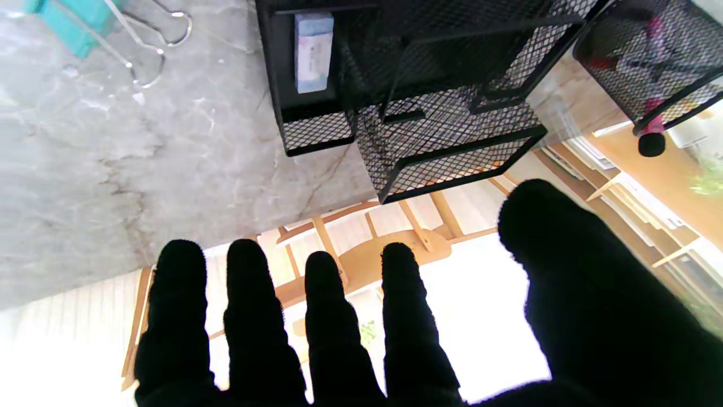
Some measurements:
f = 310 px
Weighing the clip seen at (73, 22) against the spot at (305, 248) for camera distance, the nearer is the clip seen at (73, 22).
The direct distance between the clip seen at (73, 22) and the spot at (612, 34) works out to 38 centimeters.
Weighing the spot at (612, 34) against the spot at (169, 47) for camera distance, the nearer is the spot at (169, 47).
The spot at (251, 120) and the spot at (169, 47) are 7 centimeters apart.
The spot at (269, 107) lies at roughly 23 centimeters from the camera.
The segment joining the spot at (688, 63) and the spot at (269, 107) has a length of 32 centimeters.
